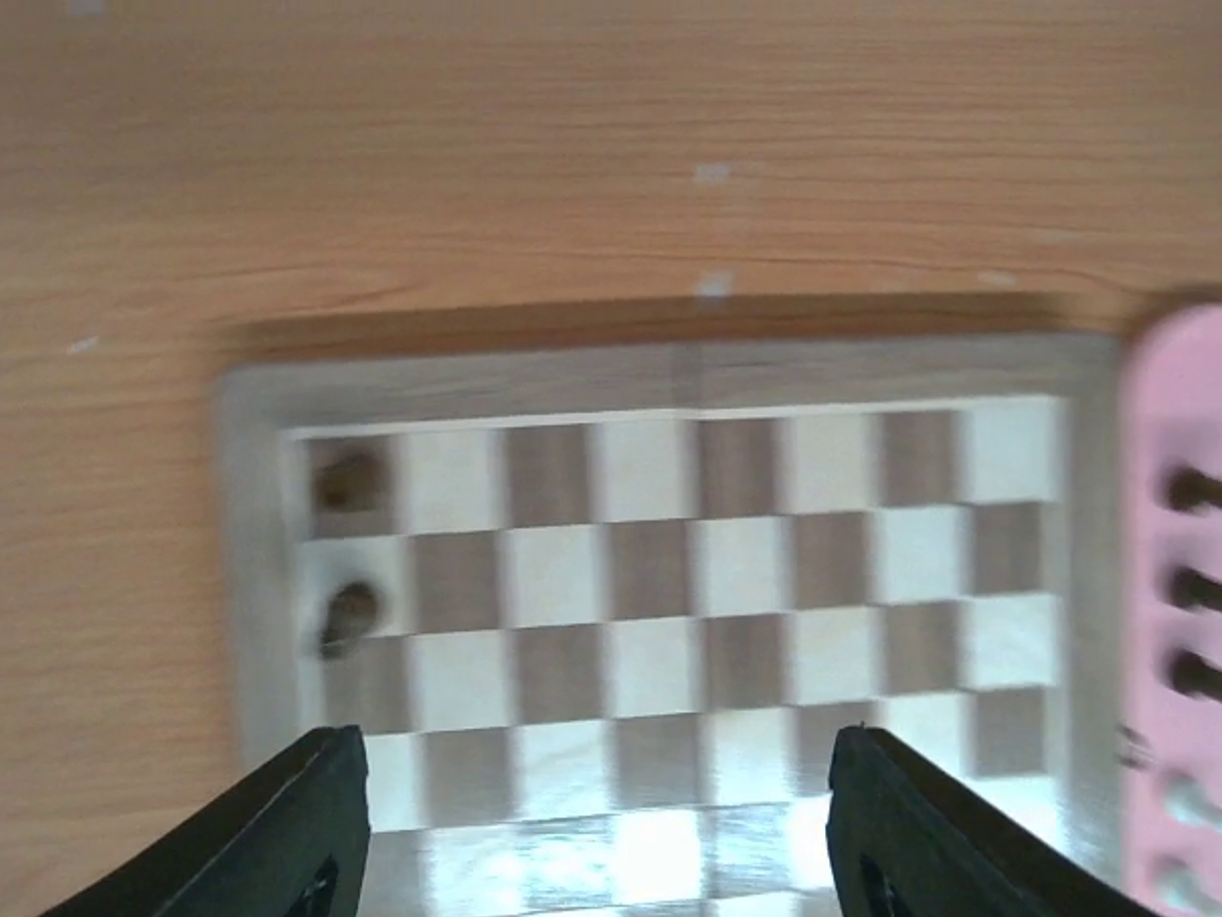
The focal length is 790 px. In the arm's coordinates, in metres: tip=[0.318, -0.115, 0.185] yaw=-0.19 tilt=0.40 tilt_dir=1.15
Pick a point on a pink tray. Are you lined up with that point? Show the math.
Pink tray: at (1184, 415)
Where the gripper would land: (553, 581)
Error right in the picture ≈ 0.226 m
Error up in the picture ≈ 0.054 m
Picture right, in the arm's axes = (cos(yaw), sin(yaw)) = (cos(-0.19), sin(-0.19)) = (0.982, -0.189)
Picture up, in the arm's axes = (-sin(yaw), cos(yaw)) = (0.189, 0.982)
Move = error right · picture right + error up · picture up = 0.226 · (0.982, -0.189) + 0.054 · (0.189, 0.982) = (0.232, 0.010) m
New position = tip + move = (0.318, -0.115) + (0.232, 0.010) = (0.550, -0.105) m
Length of the move = √(0.232² + 0.010²) = 0.232 m
Lined up (within 0.02 m)? 0.232 ≥ 0.02, so no
